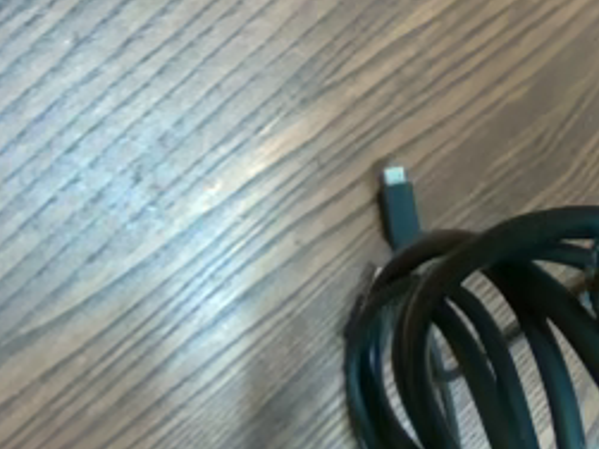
point-to-point distance the spot at pixel [447, 154]–the spot at pixel [65, 345] (centimeters): 15.6
range the spot at pixel [392, 96] to the spot at pixel [220, 235] (centimeters): 8.7
camera-to-spot at pixel [220, 235] distance (centimeters): 28.5
measured depth of the spot at pixel [392, 96] (centimeters): 30.6
the spot at pixel [65, 345] distance from viewpoint (centimeters): 27.0
